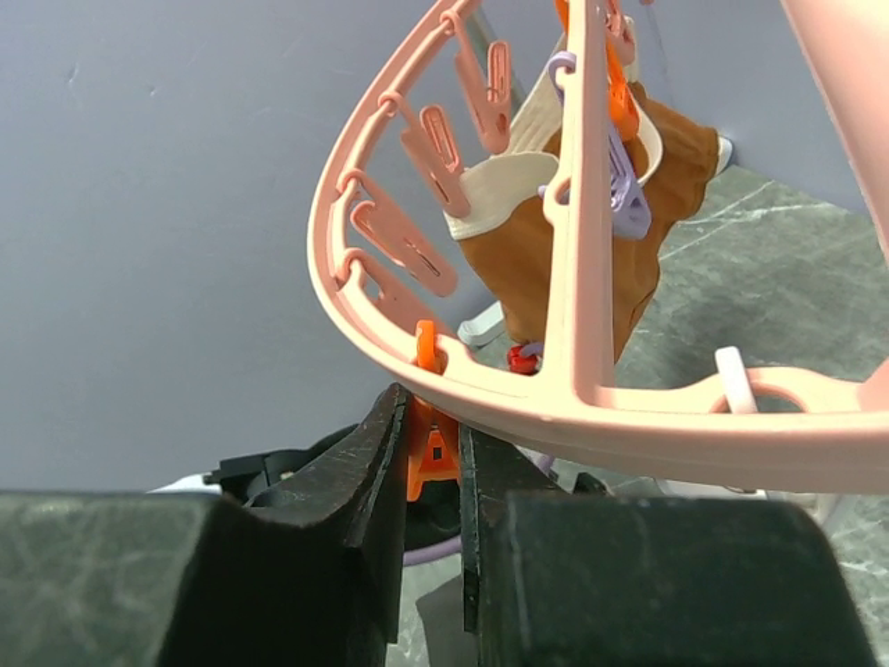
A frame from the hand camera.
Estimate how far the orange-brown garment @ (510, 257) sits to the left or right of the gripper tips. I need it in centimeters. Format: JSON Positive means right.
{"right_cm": 3.3}
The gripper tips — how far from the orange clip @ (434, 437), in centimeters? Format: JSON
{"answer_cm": 1.5}
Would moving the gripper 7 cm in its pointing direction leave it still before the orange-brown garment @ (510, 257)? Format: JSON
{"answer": true}
